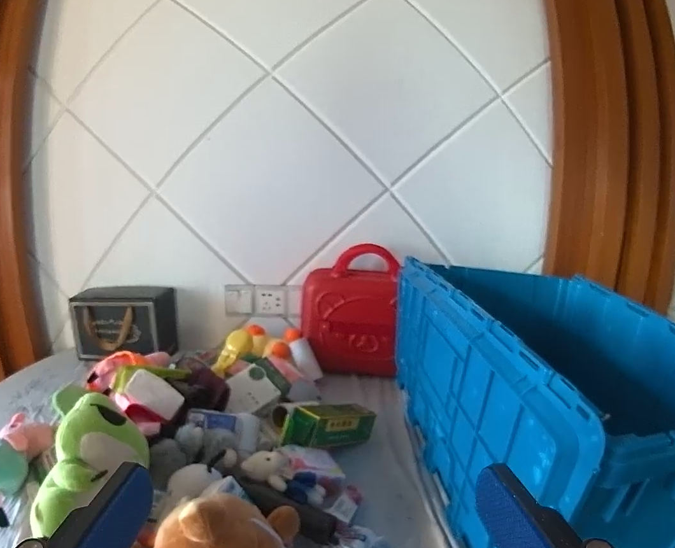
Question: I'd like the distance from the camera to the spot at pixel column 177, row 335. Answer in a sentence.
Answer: Seen from the camera, the spot at pixel column 177, row 335 lies at a depth of 0.990 meters.

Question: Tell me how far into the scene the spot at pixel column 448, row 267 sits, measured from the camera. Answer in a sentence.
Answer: The spot at pixel column 448, row 267 has a depth from the camera of 0.721 meters.

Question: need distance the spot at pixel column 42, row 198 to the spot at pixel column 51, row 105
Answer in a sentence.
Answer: Measured point to point, the spot at pixel column 42, row 198 and the spot at pixel column 51, row 105 are 0.278 meters apart.

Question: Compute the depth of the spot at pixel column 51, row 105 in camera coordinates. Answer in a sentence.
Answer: The distance between the lens and the spot at pixel column 51, row 105 is 0.836 meters.

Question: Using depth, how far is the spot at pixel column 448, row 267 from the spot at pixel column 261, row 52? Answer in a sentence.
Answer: The straight-line distance between the spot at pixel column 448, row 267 and the spot at pixel column 261, row 52 is 0.681 meters.

